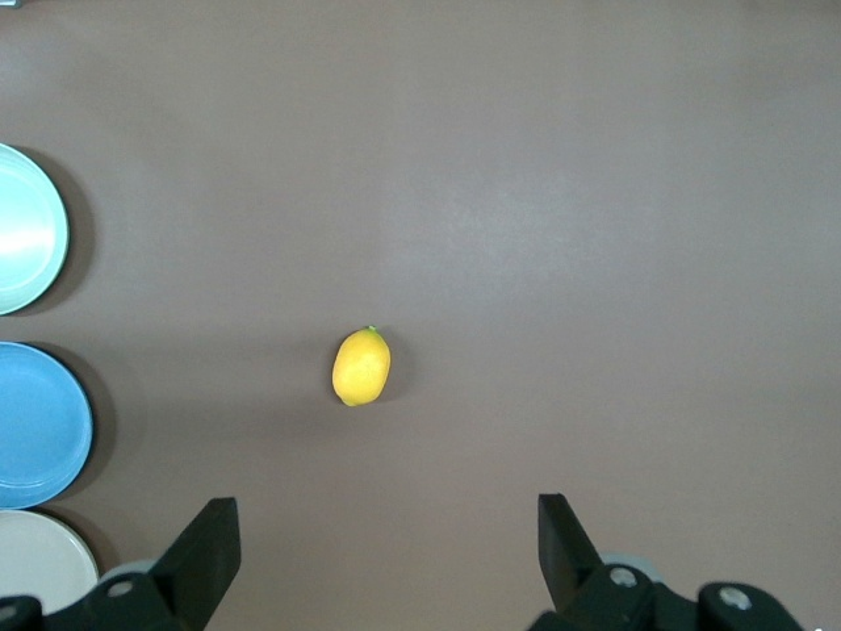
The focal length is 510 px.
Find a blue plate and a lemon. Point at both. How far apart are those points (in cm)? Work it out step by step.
Blue plate: pixel (45, 410), depth ≈ 59.7 cm
Lemon: pixel (363, 360), depth ≈ 55.8 cm
Gap in the image plane ≈ 38.8 cm
Depth gap = 59.7 - 55.8 = 3.9 cm
Total distance = √(gap in the image plane² + depth gap²) = √(38.8² + 3.9²) = 39.0 cm
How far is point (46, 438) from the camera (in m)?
0.599
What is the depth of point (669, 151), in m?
0.603
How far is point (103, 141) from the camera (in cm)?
58.9
